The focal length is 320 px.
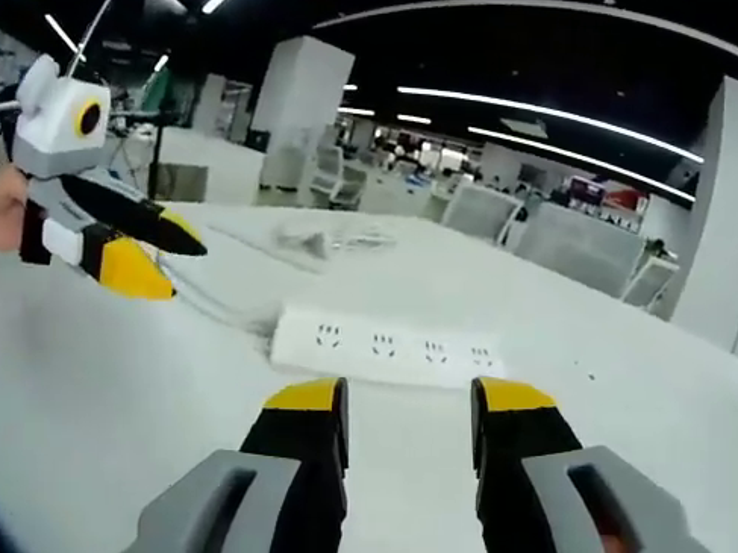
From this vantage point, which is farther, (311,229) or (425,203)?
(425,203)

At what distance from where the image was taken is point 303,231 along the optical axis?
49.8 cm

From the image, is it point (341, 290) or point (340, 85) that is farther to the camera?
point (340, 85)

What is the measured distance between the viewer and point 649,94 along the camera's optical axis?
1.99 metres

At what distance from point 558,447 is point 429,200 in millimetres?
2483

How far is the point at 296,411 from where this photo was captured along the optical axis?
0.09m

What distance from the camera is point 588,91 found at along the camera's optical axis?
2.67 meters

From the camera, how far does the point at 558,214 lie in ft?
3.12

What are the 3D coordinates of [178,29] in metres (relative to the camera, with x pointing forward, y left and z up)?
(1.041, 1.039, 1.180)

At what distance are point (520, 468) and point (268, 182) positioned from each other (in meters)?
4.55

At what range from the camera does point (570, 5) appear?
1.42 m

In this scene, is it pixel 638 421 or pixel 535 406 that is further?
pixel 638 421

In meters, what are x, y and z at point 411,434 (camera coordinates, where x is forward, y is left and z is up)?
(0.207, -0.026, -0.112)

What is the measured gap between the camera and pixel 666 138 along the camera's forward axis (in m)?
2.31

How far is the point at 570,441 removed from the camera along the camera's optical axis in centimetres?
6.8

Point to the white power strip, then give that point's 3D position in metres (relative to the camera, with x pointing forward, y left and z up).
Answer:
[384,346], at (0.255, -0.011, -0.056)

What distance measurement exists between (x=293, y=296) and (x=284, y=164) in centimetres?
423.5

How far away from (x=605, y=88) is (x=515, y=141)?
5.137 ft
